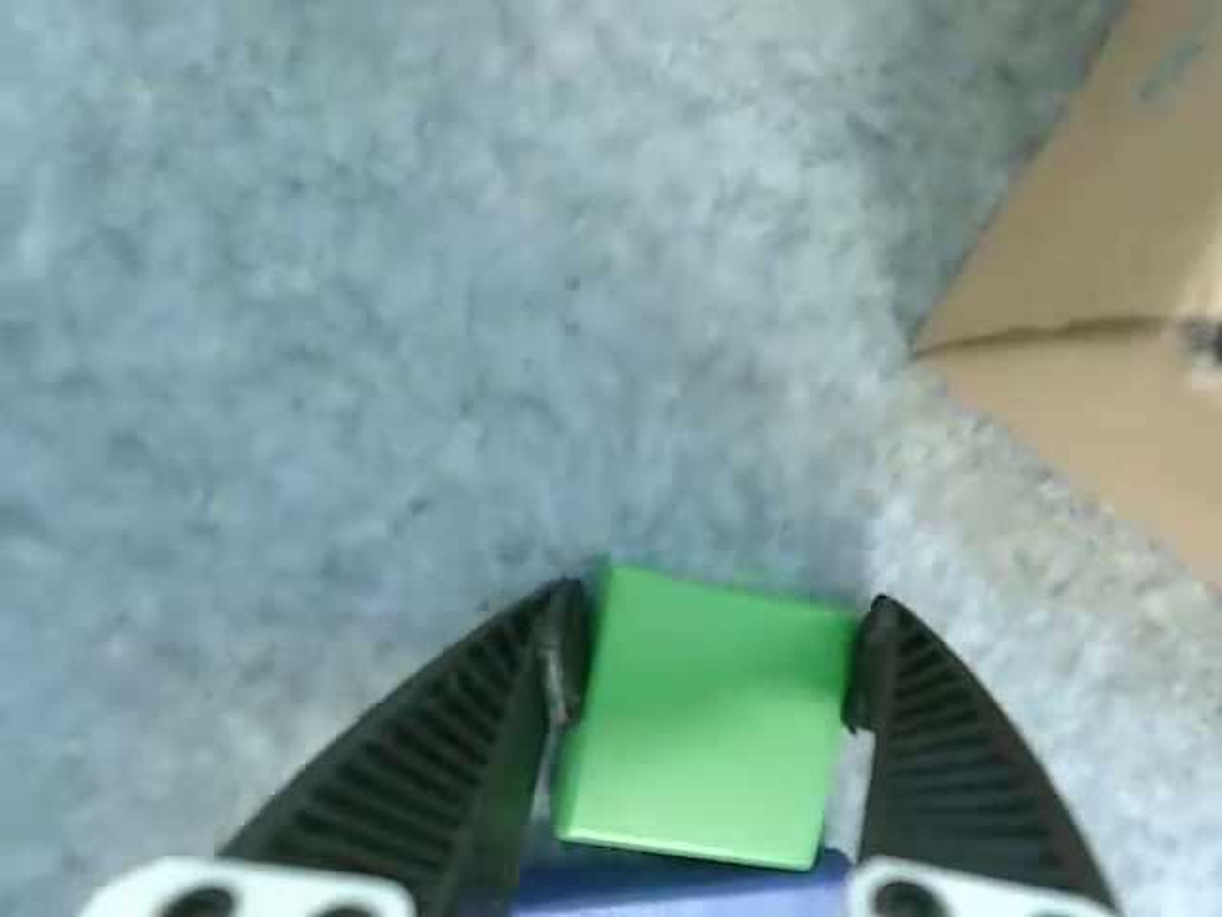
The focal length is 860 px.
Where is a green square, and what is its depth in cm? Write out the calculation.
Position in the image: (707, 717)
Endpoints: (682, 854), (729, 589)
Span in pixels = sqrt((729 - 682)**2 + (854 - 589)**2) = 269 px
Actual span ~ 3.0 cm
Distance from the camera = focal length * actual span / span in pixels = 860 * 3.0 / 269 = 9.6 cm
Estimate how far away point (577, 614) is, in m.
0.095
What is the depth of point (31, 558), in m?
0.086
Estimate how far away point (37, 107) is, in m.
0.081
